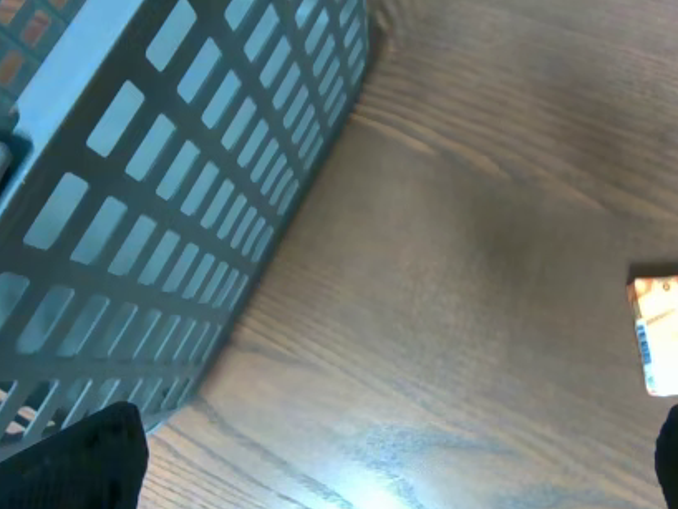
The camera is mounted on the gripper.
[request] the surface at (397, 78) vs the surface at (242, 38), which is further away
[reply] The surface at (397, 78)
[request] Which has more distance from the camera: the surface at (29, 393) or the surface at (360, 252)?
[reply] The surface at (360, 252)
[request] Give the depth of the surface at (663, 65) relative to the camera.
[reply] 39.0 cm
